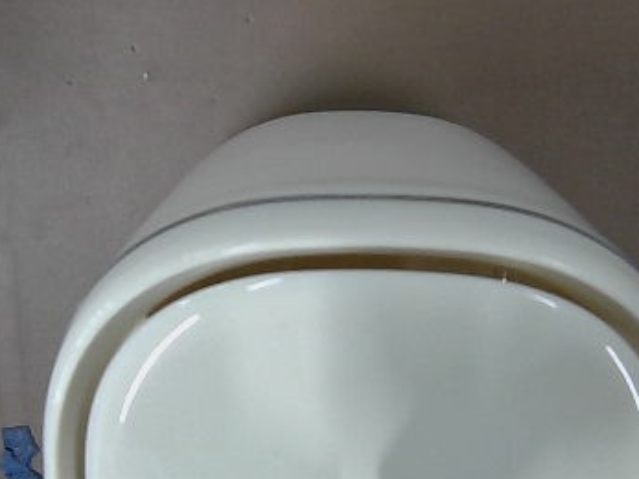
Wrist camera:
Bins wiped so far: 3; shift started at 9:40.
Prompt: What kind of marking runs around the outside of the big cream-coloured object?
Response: Stripe

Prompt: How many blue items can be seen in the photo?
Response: One

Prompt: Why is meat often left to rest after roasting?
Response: Resting helps the meat keep its juices when it is cut.

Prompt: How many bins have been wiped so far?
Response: 3 bins

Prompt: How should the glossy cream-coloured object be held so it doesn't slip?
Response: Firmly, by its outer sides

Prompt: Guess how far the spot at 382,52 is from the lens. Answer in inches. Number only.
Response: 10.5

